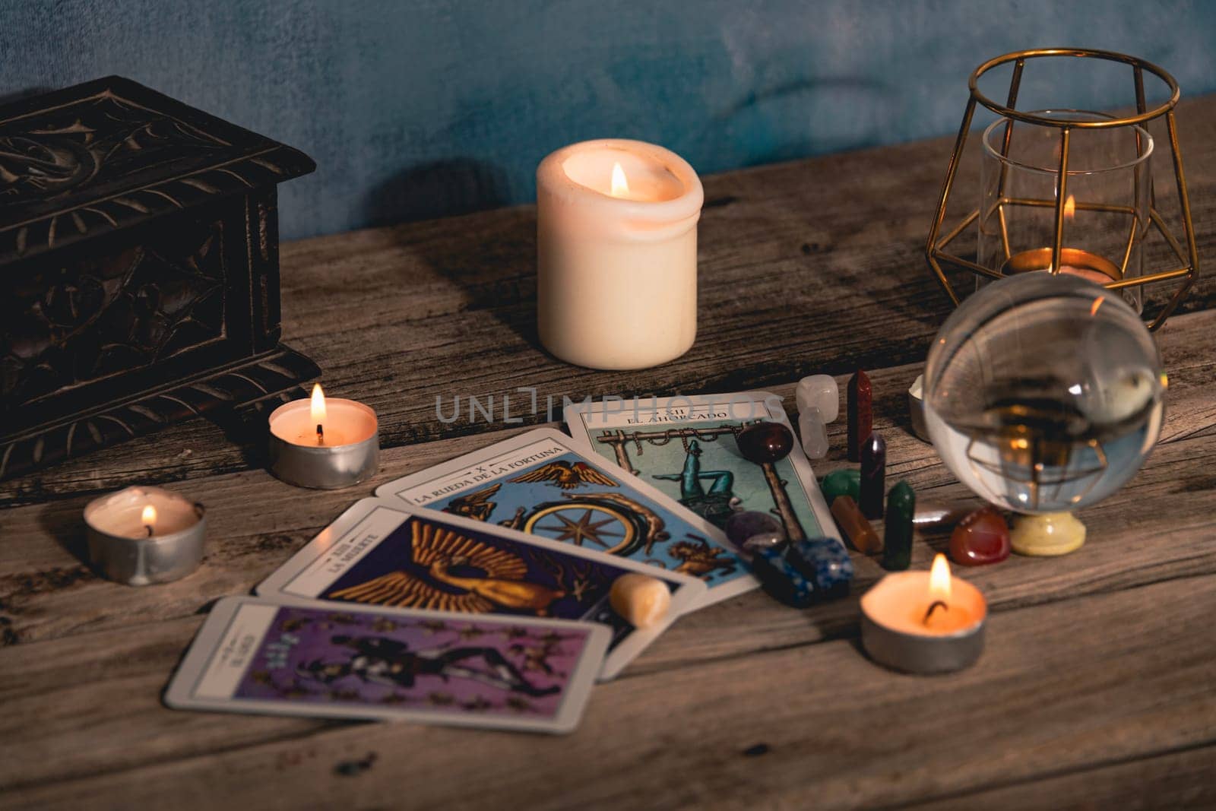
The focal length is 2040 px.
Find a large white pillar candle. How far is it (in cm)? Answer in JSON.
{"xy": [617, 253], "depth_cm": 72.2}
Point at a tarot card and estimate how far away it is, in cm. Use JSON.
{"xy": [468, 571], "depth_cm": 63.6}
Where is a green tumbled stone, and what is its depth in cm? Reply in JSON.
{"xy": [899, 528], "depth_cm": 63.4}
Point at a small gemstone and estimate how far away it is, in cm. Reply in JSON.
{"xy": [873, 476], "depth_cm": 66.2}
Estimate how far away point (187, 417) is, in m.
0.699
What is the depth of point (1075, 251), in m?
0.748
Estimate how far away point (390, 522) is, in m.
0.660
